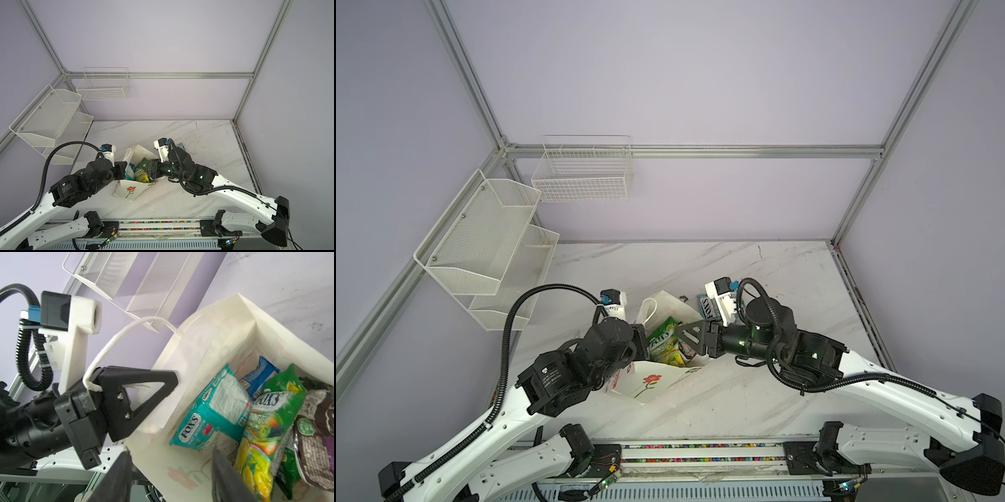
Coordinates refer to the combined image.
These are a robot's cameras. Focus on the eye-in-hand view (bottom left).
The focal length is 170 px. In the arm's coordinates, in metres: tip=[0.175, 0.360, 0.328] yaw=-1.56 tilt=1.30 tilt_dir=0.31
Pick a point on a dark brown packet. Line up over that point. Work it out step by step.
Dark brown packet: at (319, 432)
Going straight down, the gripper lands at: (271, 482)
Error right in the image ≈ 0.054 m
Error up in the image ≈ 0.033 m
Image right, in the arm's axes = (cos(yaw), sin(yaw)) = (cos(-1.56), sin(-1.56)) = (0.011, -1.000)
Image up, in the arm's axes = (-sin(yaw), cos(yaw)) = (1.000, 0.011)
Move = error right × image right + error up × image up = 0.054 × (0.011, -1.000) + 0.033 × (1.000, 0.011) = (0.034, -0.054) m
Goal = tip + move = (0.175, 0.360) + (0.034, -0.054) = (0.209, 0.306) m
Distance to move = √(0.034² + (-0.054)²) = 0.064 m
Already lined up (within 0.02 m)? 0.064 ≥ 0.02, so no
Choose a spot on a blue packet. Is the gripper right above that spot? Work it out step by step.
Blue packet: at (258, 376)
Going straight down, the gripper lands at: (271, 482)
Error right in the image ≈ 0.021 m (measured parallel to the ground, though from here the point appears left of the landing spot)
Error up in the image ≈ 0.114 m
Image right, in the arm's axes = (cos(yaw), sin(yaw)) = (cos(-1.56), sin(-1.56)) = (0.011, -1.000)
Image up, in the arm's axes = (-sin(yaw), cos(yaw)) = (1.000, 0.011)
Move = error right × image right + error up × image up = 0.021 × (0.011, -1.000) + 0.114 × (1.000, 0.011) = (0.114, -0.020) m
Goal = tip + move = (0.175, 0.360) + (0.114, -0.020) = (0.289, 0.340) m
Distance to move = √(0.114² + (-0.020)²) = 0.116 m
Lined up (within 0.02 m)? 0.116 ≥ 0.02, so no
